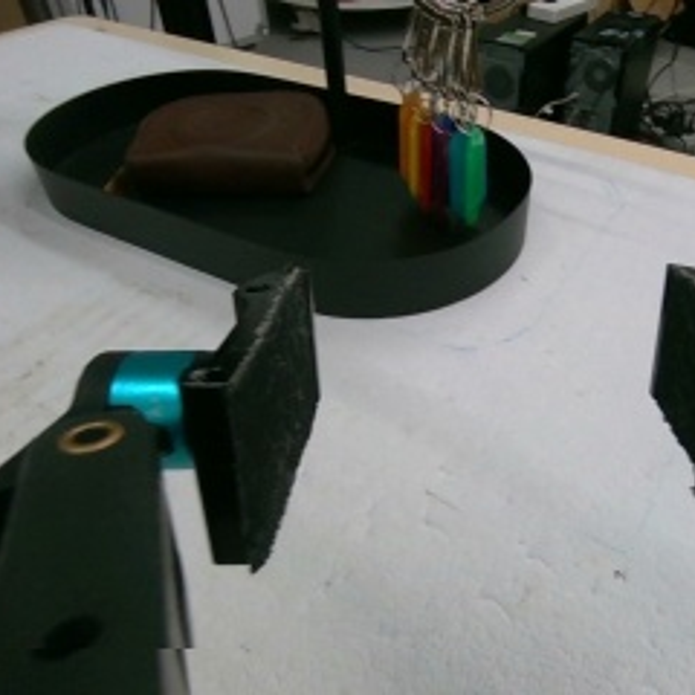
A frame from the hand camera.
The estimate for the length of the brown pouch at (221,143) is 11 centimeters.
The distance from the camera to the brown pouch at (221,143) is 34 centimeters.
